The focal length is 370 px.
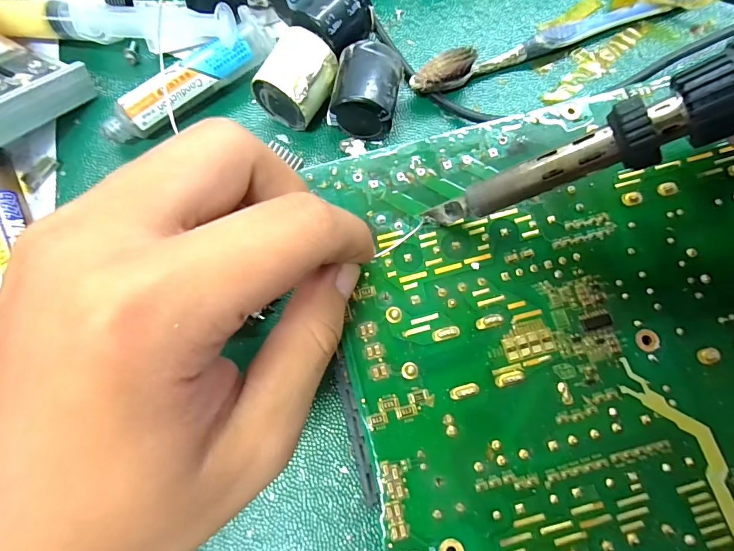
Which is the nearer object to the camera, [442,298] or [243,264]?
[243,264]

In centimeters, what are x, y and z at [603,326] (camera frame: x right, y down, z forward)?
(8.1, 1.8, 12.8)

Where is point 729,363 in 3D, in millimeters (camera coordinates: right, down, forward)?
(119, 29, 123)

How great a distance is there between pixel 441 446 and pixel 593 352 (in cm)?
6.0

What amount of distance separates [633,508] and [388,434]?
77mm

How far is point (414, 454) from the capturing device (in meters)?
0.12

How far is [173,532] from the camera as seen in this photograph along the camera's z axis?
0.265ft

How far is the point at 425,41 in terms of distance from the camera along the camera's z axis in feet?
0.67

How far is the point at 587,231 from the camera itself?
0.14 meters

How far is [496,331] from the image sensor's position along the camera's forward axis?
0.425ft

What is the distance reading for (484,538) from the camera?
114 millimetres

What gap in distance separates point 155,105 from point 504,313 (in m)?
0.18

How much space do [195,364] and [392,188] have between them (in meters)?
0.10

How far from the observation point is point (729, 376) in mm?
123

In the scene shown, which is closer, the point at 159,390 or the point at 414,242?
the point at 159,390

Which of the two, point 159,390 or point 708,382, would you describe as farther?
point 708,382

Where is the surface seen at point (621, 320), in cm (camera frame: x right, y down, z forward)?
(8.8, 1.6, 12.9)

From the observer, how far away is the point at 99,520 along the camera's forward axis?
0.07 meters

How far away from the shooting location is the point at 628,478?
0.382 ft

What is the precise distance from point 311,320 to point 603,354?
9.9 cm

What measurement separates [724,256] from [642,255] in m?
0.03
